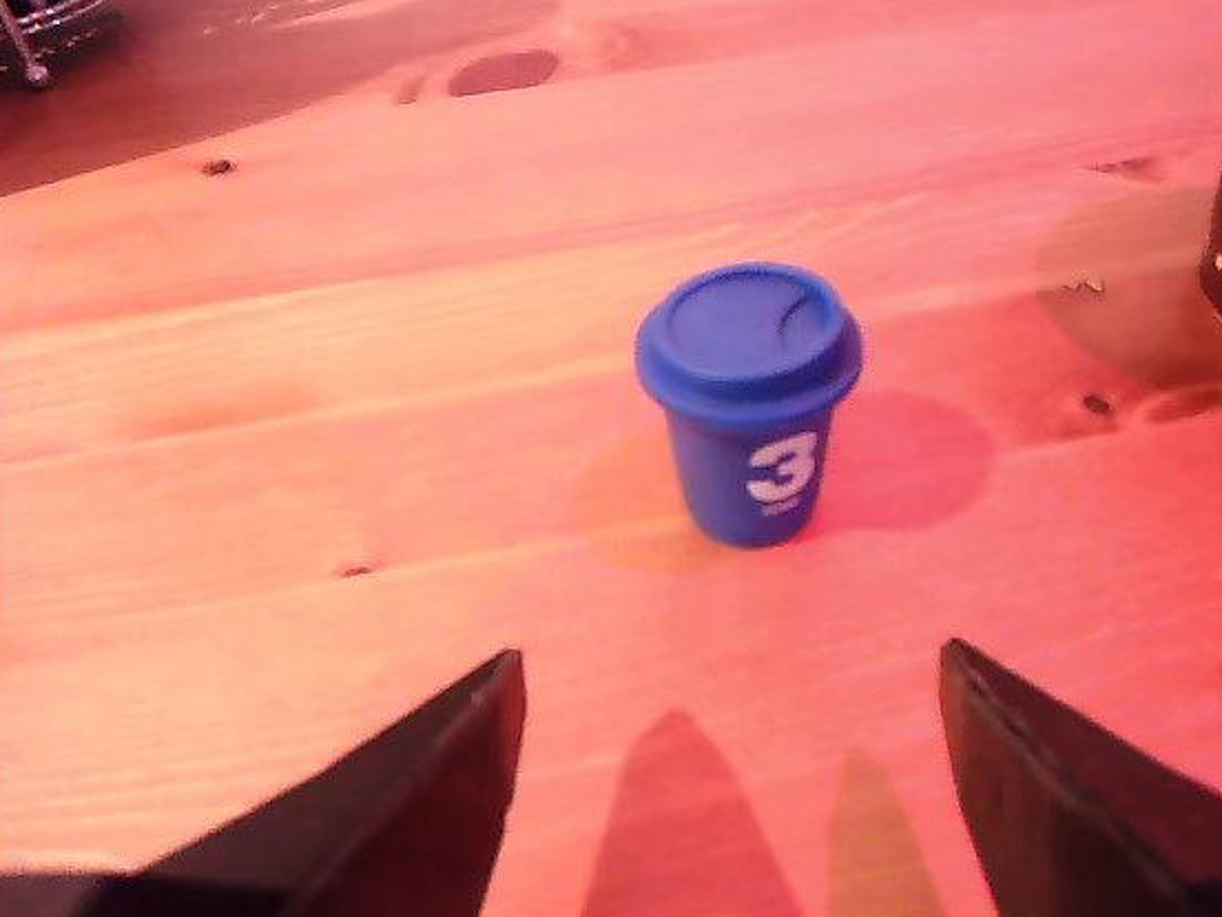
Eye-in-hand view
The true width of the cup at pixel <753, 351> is 1.2 inches.
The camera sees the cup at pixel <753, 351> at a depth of 5.9 inches.
